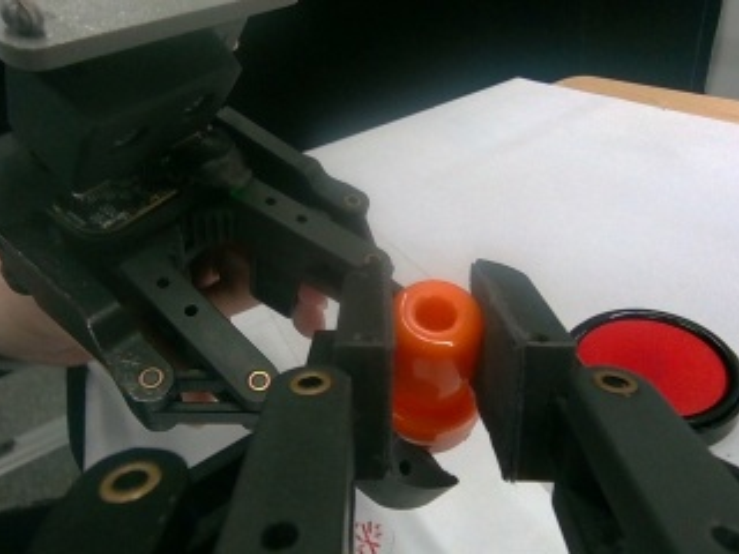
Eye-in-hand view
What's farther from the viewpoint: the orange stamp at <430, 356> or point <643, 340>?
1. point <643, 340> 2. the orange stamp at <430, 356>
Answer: 1
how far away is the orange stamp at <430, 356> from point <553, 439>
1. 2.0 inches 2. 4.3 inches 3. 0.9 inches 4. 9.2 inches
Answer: 3
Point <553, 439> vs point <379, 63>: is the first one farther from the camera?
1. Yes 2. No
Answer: 2
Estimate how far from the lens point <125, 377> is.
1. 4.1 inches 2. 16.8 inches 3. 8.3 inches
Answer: 1
